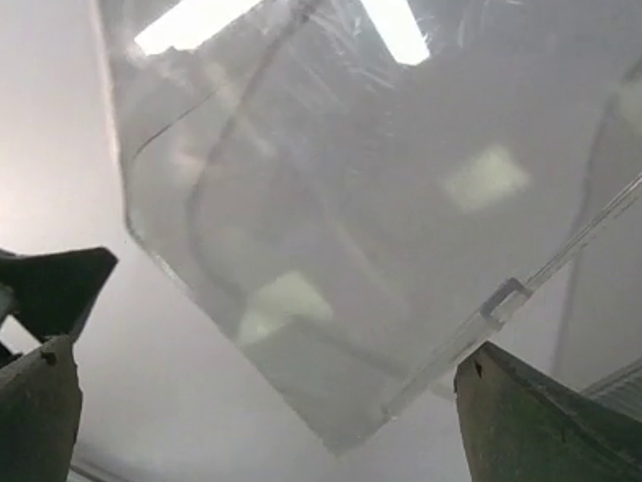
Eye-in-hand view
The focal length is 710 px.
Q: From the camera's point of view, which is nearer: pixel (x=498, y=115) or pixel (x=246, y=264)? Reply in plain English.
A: Pixel (x=498, y=115) sits closer.
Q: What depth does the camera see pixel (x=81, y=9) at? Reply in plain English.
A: Approximately 59.6 cm.
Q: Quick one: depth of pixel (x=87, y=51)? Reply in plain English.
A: Approximately 60.9 cm.
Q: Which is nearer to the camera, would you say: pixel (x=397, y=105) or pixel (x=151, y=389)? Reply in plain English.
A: Should be pixel (x=397, y=105).
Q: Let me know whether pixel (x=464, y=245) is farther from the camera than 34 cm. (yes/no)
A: yes
